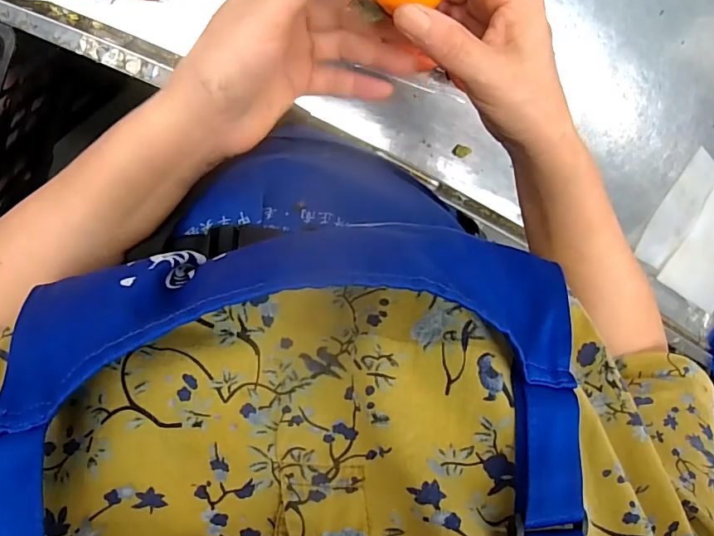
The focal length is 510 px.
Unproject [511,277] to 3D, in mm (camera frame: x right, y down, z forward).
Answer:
(63, 4, 204)

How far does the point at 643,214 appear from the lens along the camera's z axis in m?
0.522

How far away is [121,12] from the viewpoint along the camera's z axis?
357mm

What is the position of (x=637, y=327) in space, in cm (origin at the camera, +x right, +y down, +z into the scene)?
(17.9, 3.9, 28.9)

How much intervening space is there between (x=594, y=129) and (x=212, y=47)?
1.334 ft

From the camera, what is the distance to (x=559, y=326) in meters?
0.196

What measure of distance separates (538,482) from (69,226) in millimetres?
228

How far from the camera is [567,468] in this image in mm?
158

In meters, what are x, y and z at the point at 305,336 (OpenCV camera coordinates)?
(-0.020, 0.026, 0.196)

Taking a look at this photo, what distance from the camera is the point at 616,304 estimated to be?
0.931 feet

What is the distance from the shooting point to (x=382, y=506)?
16.4cm

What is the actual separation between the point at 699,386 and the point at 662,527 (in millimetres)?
130

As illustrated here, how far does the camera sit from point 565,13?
39.4 cm

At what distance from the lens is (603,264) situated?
27.7 centimetres

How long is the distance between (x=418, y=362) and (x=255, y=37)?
0.144 meters

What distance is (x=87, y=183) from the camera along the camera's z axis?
21.4 centimetres
